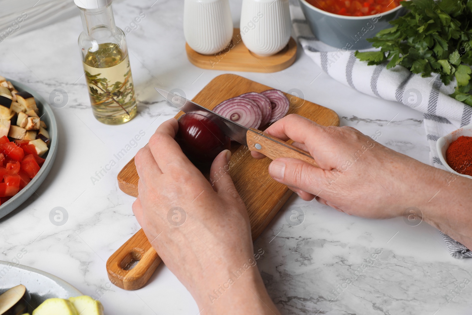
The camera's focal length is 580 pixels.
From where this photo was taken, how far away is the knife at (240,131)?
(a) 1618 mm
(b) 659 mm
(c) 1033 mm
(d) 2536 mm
(b)
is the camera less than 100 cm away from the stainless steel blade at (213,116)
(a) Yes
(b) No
(a)
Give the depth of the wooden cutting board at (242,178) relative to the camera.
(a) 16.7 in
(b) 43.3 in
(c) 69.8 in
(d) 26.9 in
(d)
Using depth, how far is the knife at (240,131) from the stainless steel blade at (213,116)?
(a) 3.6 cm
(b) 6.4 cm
(a)
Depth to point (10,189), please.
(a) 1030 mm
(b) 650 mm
(b)
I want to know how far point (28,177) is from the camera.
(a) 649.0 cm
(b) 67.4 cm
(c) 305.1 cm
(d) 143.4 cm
(b)
